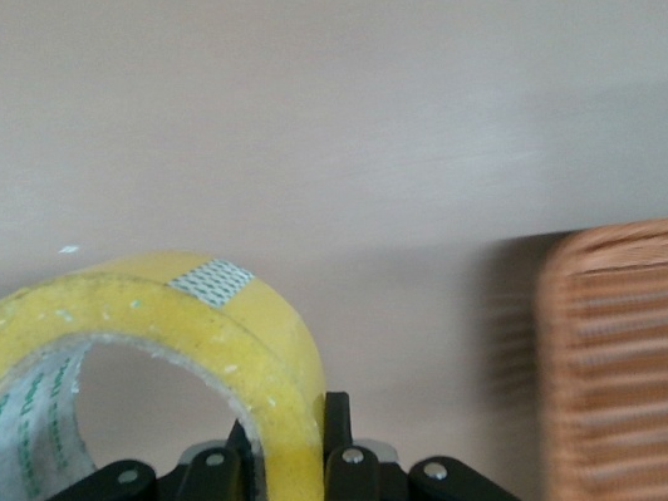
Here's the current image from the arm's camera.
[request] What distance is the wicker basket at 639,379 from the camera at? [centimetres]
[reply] Maybe 33.6 cm.
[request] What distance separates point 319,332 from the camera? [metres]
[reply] The camera is 0.314 m from point 319,332.
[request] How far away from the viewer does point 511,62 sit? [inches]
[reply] Approximately 12.4 in.
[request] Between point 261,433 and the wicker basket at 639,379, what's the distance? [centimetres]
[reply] ~31.8 cm
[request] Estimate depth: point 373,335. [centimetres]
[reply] Close to 31.8 cm.
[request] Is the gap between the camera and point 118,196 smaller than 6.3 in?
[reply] No
